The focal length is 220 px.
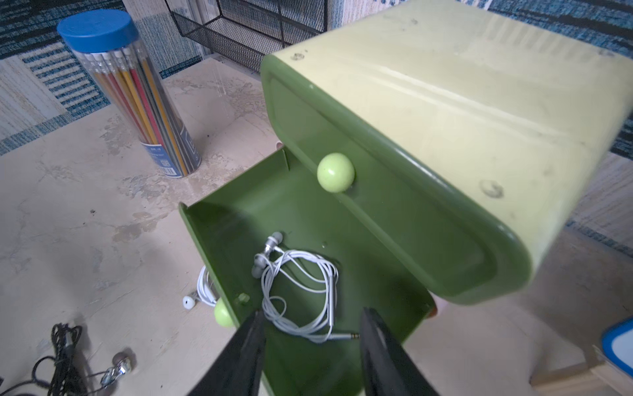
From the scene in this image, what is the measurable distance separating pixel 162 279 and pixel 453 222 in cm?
33.9

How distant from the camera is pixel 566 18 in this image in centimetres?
25.7

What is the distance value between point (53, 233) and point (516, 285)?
52.1cm

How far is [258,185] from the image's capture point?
0.849ft

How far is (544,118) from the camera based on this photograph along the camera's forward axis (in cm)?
11.9

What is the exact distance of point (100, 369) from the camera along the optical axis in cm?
24.1

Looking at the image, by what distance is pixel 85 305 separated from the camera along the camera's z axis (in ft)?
0.902

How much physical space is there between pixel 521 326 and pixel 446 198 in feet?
0.996

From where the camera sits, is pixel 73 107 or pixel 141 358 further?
pixel 73 107

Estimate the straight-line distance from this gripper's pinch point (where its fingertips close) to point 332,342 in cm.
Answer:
11.9

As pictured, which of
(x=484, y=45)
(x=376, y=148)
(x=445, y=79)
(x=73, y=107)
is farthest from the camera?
(x=73, y=107)

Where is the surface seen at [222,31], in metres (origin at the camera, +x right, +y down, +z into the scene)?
(-0.237, -0.402, 0.581)

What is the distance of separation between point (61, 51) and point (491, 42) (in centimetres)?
73.0

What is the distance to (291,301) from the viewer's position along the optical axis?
0.210 metres

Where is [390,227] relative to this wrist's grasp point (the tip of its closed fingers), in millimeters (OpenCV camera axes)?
(48, -32, 46)

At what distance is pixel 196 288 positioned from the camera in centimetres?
28.9

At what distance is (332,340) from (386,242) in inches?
4.00

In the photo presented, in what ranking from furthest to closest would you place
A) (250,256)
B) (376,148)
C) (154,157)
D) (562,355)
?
(154,157) → (562,355) → (250,256) → (376,148)

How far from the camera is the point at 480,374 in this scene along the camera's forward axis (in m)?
0.246

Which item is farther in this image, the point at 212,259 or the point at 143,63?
the point at 143,63

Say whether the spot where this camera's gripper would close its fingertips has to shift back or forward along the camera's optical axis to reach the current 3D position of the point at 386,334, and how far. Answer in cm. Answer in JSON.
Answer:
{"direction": "back", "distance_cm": 1.9}

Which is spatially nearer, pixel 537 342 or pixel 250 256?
pixel 250 256

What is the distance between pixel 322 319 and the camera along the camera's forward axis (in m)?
0.199

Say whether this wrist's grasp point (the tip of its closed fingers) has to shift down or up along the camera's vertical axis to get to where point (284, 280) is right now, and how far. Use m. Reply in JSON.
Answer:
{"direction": "down", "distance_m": 0.027}

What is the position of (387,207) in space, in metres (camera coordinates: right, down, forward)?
(0.045, 0.006, 0.134)

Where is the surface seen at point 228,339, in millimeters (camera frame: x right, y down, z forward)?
(-99, 156, 259)
